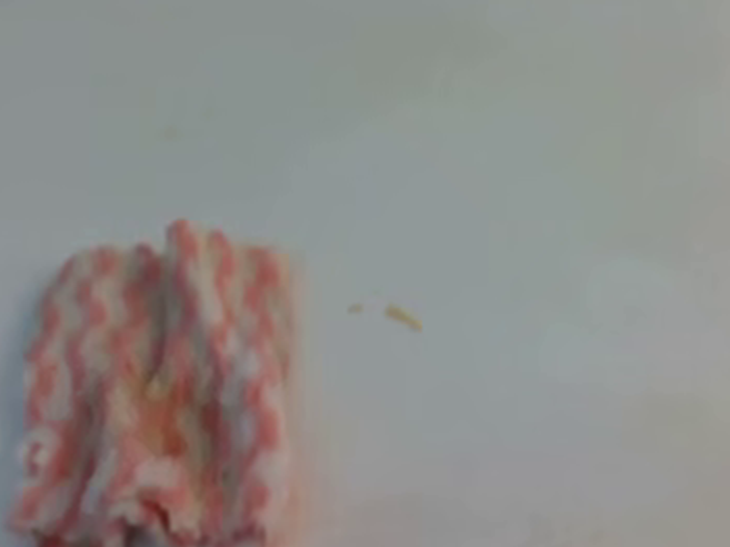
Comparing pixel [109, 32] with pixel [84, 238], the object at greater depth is pixel [109, 32].
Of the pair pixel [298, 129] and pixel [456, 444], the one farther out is pixel [298, 129].
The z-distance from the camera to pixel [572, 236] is 39 cm.
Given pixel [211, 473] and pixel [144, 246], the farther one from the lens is pixel [144, 246].
